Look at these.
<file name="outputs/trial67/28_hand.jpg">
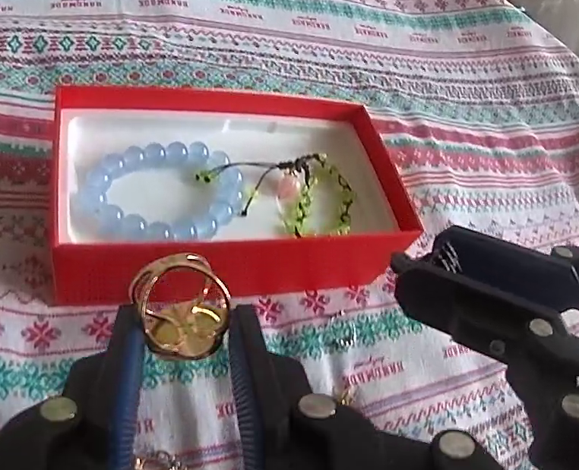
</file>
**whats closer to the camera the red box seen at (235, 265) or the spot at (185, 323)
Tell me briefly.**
Going with the spot at (185, 323).

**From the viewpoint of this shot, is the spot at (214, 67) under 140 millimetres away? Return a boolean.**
False

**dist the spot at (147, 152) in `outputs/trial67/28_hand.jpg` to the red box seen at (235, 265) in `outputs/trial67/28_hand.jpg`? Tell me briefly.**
~69 millimetres

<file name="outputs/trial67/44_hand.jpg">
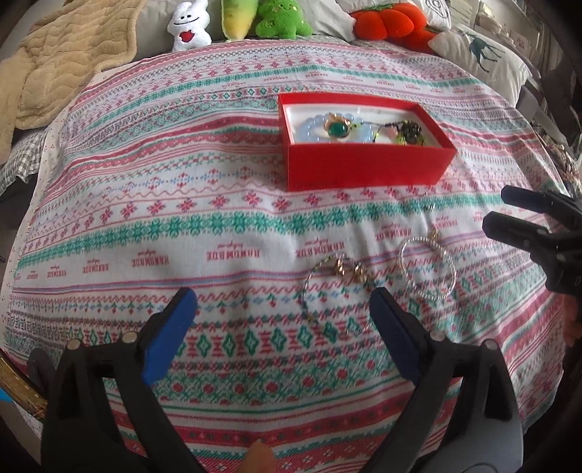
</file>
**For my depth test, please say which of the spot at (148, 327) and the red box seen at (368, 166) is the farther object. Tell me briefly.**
The red box seen at (368, 166) is the farther one.

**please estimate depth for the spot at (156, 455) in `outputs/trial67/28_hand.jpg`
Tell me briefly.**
Roughly 178 millimetres from the viewpoint.

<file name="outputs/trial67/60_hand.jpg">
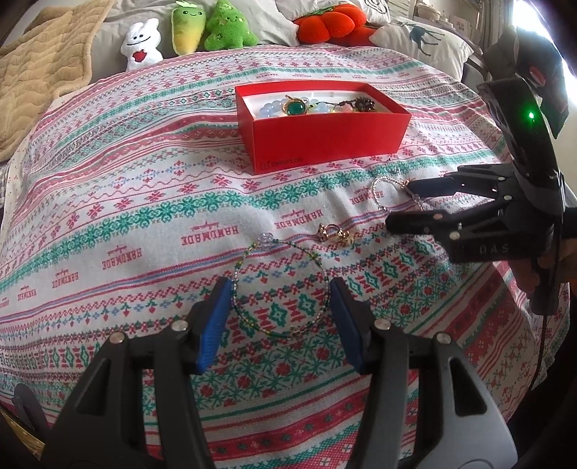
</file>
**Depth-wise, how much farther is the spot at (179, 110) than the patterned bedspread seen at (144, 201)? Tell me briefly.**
Looks like 86 millimetres.

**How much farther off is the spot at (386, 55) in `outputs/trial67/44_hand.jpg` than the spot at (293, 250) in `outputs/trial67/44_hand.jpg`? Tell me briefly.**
Just about 193 millimetres.

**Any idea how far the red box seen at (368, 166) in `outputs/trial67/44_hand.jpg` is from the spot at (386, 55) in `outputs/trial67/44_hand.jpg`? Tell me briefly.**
Close to 439 millimetres.

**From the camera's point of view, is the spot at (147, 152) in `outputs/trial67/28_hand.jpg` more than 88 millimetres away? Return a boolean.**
True

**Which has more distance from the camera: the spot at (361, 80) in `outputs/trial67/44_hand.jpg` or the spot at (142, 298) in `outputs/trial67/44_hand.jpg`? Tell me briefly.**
The spot at (361, 80) in `outputs/trial67/44_hand.jpg`, it's more distant.

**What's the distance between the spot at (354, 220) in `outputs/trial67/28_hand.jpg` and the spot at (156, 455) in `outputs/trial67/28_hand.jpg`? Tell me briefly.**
152 millimetres or so.

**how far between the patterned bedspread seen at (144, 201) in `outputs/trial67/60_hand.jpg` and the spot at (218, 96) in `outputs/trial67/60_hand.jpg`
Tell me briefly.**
Just about 204 millimetres.

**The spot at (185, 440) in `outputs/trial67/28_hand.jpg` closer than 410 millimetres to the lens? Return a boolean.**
True

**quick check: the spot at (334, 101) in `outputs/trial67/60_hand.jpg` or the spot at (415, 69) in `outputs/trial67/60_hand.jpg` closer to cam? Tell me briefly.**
Closer: the spot at (334, 101) in `outputs/trial67/60_hand.jpg`

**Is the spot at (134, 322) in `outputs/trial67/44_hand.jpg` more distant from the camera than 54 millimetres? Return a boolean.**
True

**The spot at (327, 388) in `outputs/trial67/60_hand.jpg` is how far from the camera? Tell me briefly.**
Maybe 89 millimetres.

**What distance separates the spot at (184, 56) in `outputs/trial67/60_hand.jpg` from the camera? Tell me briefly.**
About 350 millimetres.

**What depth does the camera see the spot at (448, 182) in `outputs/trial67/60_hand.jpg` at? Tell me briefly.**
It's about 160 millimetres away.

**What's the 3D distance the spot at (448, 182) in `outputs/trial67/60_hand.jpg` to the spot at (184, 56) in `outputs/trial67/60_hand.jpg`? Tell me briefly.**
That's roughly 535 millimetres.

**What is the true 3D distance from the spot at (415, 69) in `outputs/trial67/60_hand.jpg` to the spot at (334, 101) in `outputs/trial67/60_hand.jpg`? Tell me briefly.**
About 412 millimetres apart.

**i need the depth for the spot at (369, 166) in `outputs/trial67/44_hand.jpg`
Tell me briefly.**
Maybe 184 millimetres.

